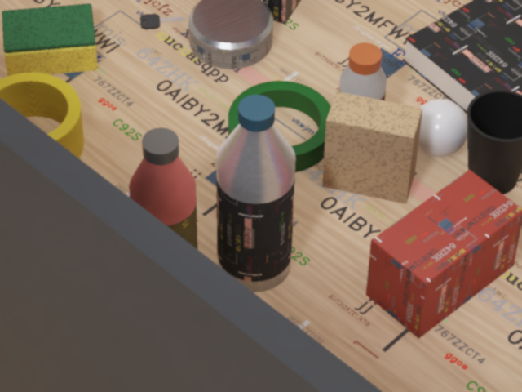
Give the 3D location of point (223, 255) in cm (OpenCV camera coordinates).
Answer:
(-3.3, 5.2, 146.5)

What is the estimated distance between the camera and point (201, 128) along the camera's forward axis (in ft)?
5.29

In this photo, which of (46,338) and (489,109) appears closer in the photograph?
(46,338)

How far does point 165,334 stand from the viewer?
2.784ft

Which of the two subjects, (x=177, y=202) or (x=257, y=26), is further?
(x=257, y=26)

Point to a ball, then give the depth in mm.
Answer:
(442, 128), 1552 mm

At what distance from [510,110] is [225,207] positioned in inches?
12.04

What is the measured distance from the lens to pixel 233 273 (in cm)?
146.9

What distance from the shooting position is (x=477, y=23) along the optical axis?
65.90 inches

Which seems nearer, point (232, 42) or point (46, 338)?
point (46, 338)

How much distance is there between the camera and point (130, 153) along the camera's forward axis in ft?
5.22

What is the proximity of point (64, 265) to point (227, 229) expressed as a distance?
54.4cm

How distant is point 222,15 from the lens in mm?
1670

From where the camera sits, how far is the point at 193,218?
4.618 ft

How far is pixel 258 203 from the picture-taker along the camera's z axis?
1392 mm

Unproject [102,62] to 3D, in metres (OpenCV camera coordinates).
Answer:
(-0.159, -0.134, 1.673)

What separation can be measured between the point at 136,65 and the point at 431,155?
0.31 meters

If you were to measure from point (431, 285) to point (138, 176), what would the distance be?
262 mm
